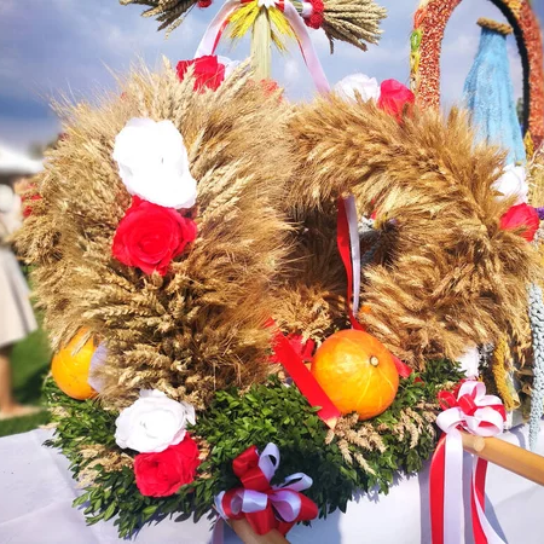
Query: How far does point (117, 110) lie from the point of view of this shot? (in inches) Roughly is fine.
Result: 36 in
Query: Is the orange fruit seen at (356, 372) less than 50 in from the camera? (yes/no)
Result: Yes
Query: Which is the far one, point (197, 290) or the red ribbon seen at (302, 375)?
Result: The red ribbon seen at (302, 375)
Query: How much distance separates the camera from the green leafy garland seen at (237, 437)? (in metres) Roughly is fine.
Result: 0.97 m
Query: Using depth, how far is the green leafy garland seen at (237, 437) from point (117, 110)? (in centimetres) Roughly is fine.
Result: 58 cm
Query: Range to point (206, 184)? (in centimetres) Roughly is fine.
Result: 89 cm
